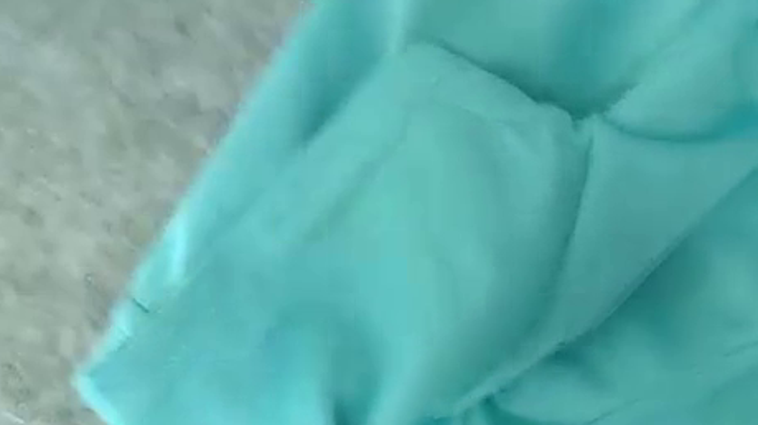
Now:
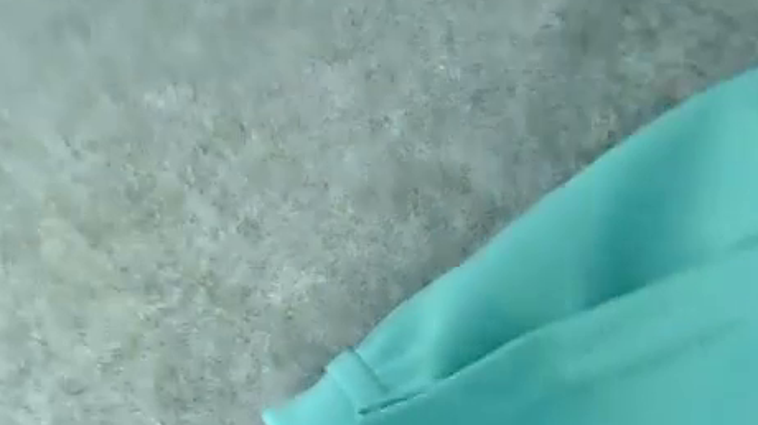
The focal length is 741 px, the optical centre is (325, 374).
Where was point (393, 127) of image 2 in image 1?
[117, 77]
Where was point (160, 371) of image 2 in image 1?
[0, 370]
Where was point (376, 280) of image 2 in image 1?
[150, 221]
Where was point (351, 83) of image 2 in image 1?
[67, 51]
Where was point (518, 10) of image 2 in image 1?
out of view
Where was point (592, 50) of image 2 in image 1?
out of view
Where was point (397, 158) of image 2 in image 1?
[129, 103]
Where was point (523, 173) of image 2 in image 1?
[238, 76]
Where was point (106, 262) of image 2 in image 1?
out of view
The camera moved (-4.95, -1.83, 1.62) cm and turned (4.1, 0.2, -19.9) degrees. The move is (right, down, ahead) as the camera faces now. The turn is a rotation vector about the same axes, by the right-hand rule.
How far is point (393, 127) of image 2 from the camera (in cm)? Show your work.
Same point in image 1: (117, 77)
Lens distortion: small
Corrected for the turn = (117, 77) rotated by (-4.1, -0.2, 19.9) degrees = (222, 84)
Shift in x = 222 - 393 = -171 px
Pixels from centre = 222 - 325 = -103 px
Depth = (focal length * move right - pixels from centre * move ahead) / shift = (741 * (-4.95) - (-103) * 1.62) / (-171) = (-3667.95 - (-166.86)) / (-171) = -3501.09 / (-171) = 20.5 cm
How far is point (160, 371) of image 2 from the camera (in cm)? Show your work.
Same point in image 1: (0, 370)
Lens distortion: small
Corrected for the turn = (0, 370) rotated by (-4.1, -0.2, 19.9) degrees = (10, 311)
Shift in x = 10 - 160 = -150 px
Pixels from centre = 10 - 325 = -315 px
Depth = (focal length * move right - pixels from centre * move ahead) / shift = (741 * (-4.95) - (-315) * 1.62) / (-150) = (-3667.95 - (-510.3)) / (-150) = -3157.65 / (-150) = 21.1 cm
